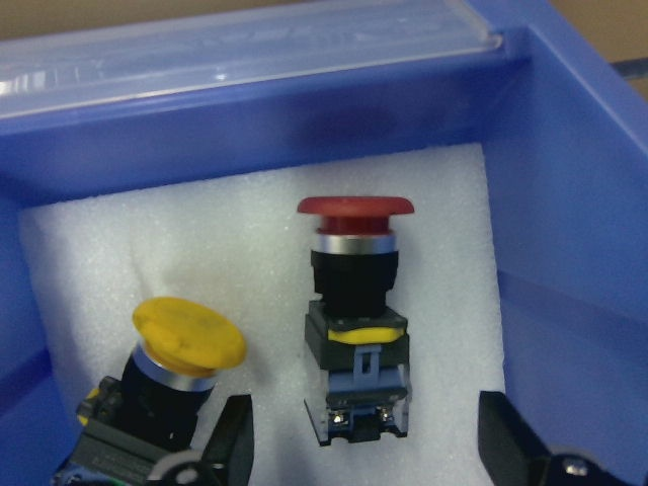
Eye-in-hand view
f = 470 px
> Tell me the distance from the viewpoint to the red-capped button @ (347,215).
From where the picture was taken, the red-capped button @ (347,215) is about 0.151 metres away.
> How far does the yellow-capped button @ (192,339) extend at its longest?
The true length of the yellow-capped button @ (192,339), not its pixel size, is 0.038 metres.
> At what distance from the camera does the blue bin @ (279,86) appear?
The z-distance from the camera to the blue bin @ (279,86) is 0.134 metres.
